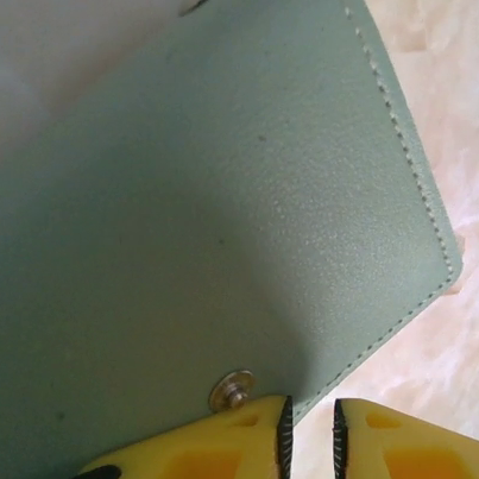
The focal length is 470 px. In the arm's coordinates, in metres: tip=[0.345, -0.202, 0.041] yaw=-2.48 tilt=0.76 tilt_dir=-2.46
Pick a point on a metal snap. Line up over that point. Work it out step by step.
Metal snap: at (232, 388)
Going straight down, the gripper lands at: (299, 408)
Gap right in the picture ≈ -0.014 m
Gap up in the picture ≈ 0.012 m
Picture right, in the arm's axes = (cos(yaw), sin(yaw)) = (cos(-2.48), sin(-2.48)) = (-0.789, -0.614)
Picture up, in the arm's axes = (-sin(yaw), cos(yaw)) = (0.614, -0.789)
Move = gap right * picture right + gap up * picture up = -0.014 * (-0.789, -0.614) + 0.012 * (0.614, -0.789) = (0.018, -0.001) m
Target = tip + move = (0.345, -0.202) + (0.018, -0.001) = (0.363, -0.203) m
Length of the move = sqrt(0.018^2 + (-0.001)^2) = 0.018 m
Lined up to begin with (within 0.02 m)? 0.018 < 0.02, so yes
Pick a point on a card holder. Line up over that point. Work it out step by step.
Card holder: at (199, 232)
Going straight down, the gripper lands at: (299, 408)
Gap right in the picture ≈ -0.016 m
Gap up in the picture ≈ 0.043 m
Picture right, in the arm's axes = (cos(yaw), sin(yaw)) = (cos(-2.48), sin(-2.48)) = (-0.789, -0.614)
Picture up, in the arm's axes = (-sin(yaw), cos(yaw)) = (0.614, -0.789)
Move = gap right * picture right + gap up * picture up = -0.016 * (-0.789, -0.614) + 0.043 * (0.614, -0.789) = (0.039, -0.024) m
Target = tip + move = (0.345, -0.202) + (0.039, -0.024) = (0.384, -0.226) m
Length of the move = sqrt(0.039^2 + (-0.024)^2) = 0.046 m
Lined up to begin with (within 0.02 m)? 0.046 >= 0.02, so no
